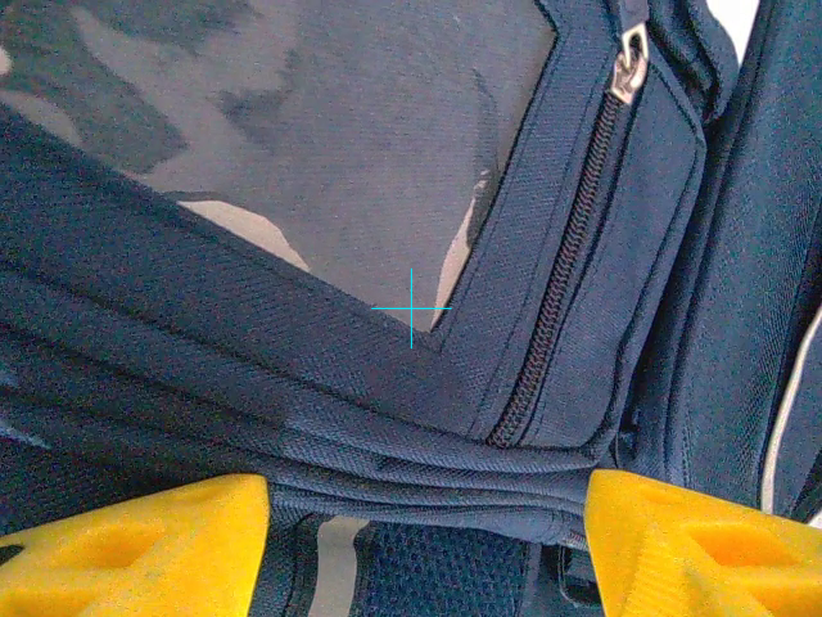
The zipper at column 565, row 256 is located seven centimetres from the end effector's fingertips.
